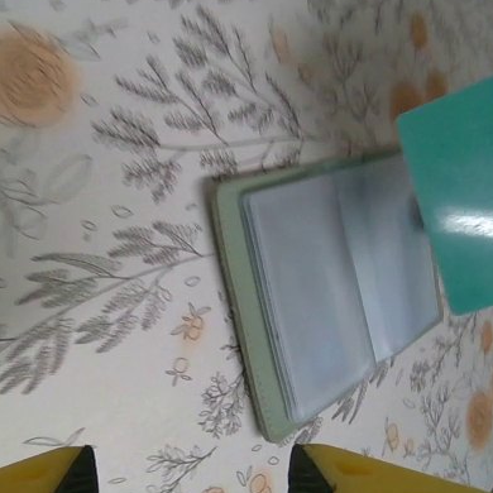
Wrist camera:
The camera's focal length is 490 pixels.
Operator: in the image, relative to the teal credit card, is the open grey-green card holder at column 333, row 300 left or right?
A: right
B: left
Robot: B: left
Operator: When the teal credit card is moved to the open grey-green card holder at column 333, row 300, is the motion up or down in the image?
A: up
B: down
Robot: B: down
